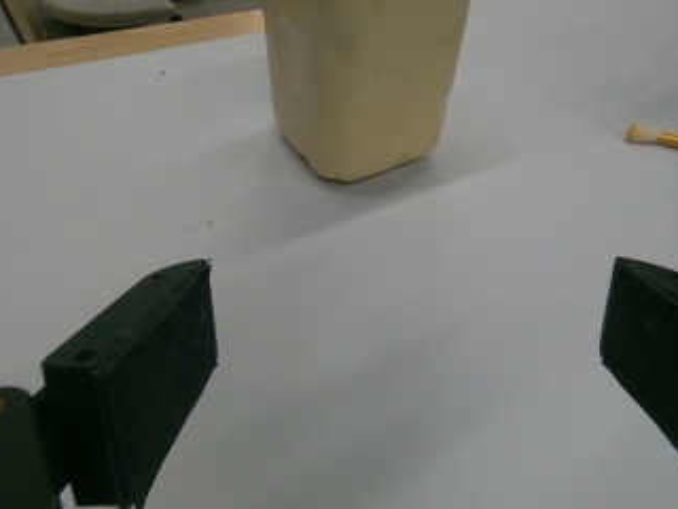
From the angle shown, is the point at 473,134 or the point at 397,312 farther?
the point at 473,134

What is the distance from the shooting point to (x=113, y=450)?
0.207 ft

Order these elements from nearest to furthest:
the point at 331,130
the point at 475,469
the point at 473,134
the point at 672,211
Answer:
1. the point at 475,469
2. the point at 331,130
3. the point at 672,211
4. the point at 473,134

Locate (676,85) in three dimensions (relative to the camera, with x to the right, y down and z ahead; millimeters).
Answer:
(266, -133, 347)

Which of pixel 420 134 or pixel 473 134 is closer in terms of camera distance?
pixel 420 134

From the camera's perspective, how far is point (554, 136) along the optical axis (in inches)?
11.60

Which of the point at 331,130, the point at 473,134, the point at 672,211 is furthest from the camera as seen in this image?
the point at 473,134

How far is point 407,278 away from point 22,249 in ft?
0.591

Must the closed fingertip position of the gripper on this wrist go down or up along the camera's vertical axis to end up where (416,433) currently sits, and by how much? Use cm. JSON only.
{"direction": "down", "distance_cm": 5.7}

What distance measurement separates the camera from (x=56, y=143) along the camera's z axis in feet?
0.901

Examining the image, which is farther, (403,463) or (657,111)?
(657,111)

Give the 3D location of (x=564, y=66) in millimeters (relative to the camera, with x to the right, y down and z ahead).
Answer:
(183, -152, 362)

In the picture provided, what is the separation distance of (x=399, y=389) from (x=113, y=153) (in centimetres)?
21.0

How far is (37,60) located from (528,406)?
1.400 feet

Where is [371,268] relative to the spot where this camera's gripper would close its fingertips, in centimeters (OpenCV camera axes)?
(0.1, -0.1, 10.4)

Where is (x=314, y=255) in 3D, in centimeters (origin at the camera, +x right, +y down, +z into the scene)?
(-1.1, 0.0, 22.1)

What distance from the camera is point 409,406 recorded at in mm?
172

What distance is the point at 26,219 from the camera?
233 mm

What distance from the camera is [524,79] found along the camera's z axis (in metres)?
0.346

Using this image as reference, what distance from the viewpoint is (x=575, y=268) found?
0.719 ft

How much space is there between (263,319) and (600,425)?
0.454 feet

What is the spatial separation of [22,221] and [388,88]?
0.622 feet

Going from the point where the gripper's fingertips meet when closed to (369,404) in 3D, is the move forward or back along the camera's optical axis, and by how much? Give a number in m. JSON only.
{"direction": "forward", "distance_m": 0.059}

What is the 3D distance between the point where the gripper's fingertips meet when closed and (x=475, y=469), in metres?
0.086

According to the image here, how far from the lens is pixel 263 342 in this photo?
0.620ft

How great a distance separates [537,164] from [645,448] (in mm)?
169

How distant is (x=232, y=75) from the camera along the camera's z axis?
333mm
